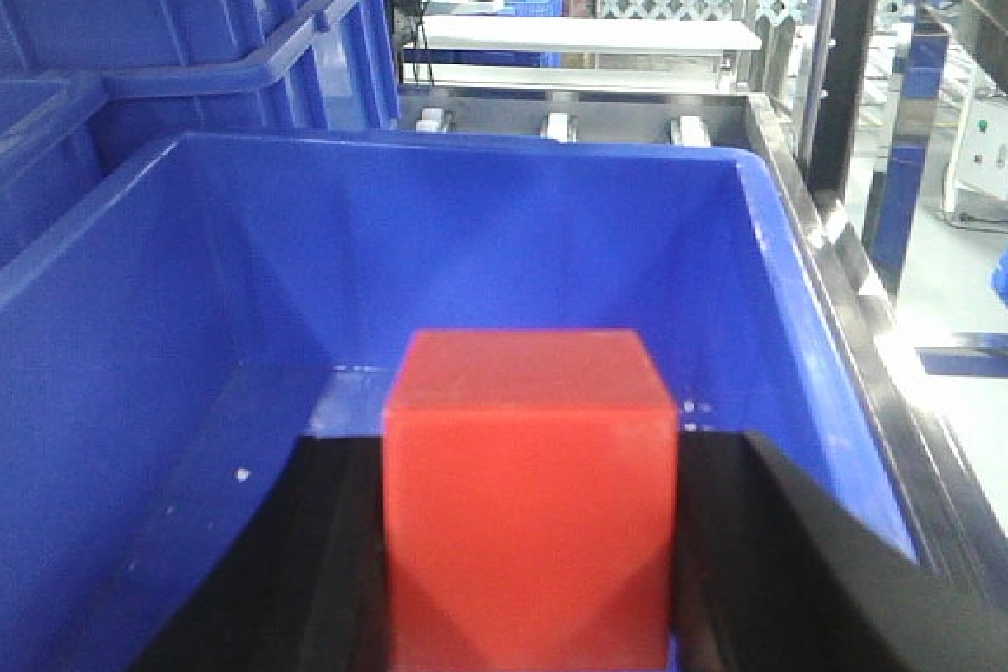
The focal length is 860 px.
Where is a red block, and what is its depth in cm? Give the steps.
Location: (531, 440)
Opposite edges: (386, 501), (674, 501)
Size in pixels = 674 − 386 = 288 px
True size ≈ 3.4 cm
Distance from the camera = focal length × true size / size in pixels = 860 × 3.4 / 288 = 10.2 cm
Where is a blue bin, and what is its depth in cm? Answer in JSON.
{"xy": [226, 304], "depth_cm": 55.6}
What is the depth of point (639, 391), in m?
0.104
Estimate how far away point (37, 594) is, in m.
0.381
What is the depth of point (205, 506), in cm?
47.8
